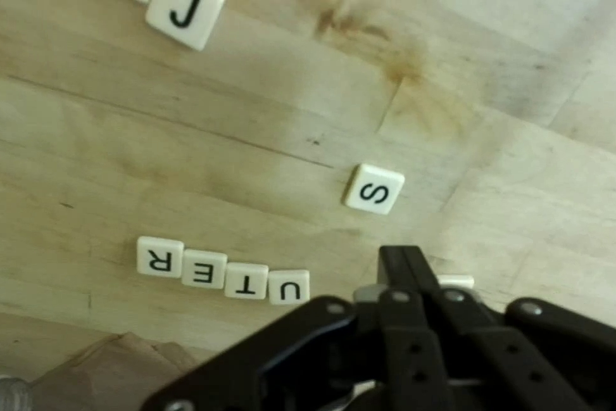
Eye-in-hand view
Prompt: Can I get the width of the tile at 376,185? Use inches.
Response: 0.8 inches

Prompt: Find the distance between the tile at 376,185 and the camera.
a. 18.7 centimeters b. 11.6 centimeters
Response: a. 18.7 centimeters

